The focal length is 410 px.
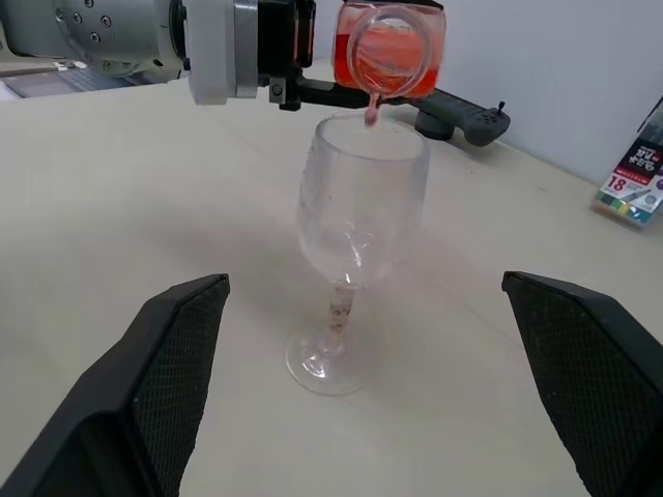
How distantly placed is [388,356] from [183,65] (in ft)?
0.762

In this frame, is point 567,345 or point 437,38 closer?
point 567,345

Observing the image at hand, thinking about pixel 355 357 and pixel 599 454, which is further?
pixel 355 357

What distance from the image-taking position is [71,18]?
20.8 cm

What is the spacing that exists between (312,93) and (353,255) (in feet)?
0.304

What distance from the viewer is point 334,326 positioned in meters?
0.271

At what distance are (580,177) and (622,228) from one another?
0.418ft

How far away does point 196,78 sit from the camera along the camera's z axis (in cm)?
19.6

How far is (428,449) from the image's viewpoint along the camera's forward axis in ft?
0.823

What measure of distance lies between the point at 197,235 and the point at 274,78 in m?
0.211

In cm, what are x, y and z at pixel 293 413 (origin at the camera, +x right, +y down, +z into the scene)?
(-2.1, 10.5, 26.1)

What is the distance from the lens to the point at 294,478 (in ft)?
0.752

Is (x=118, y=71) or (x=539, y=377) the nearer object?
(x=539, y=377)

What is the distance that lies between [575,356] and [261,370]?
235 mm

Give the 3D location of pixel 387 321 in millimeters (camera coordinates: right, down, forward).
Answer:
(50, 58, 330)

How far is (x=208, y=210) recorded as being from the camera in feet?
1.362

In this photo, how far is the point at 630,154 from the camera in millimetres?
498

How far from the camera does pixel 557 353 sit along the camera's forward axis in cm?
8.1

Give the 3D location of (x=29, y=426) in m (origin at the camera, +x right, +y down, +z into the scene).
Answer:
(-0.172, 0.102, 0.234)

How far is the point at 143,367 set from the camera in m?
0.063

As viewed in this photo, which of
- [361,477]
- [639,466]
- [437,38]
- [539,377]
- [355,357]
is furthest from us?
[355,357]

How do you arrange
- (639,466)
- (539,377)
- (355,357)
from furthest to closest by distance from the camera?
(355,357) → (539,377) → (639,466)

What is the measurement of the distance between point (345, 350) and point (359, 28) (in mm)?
211
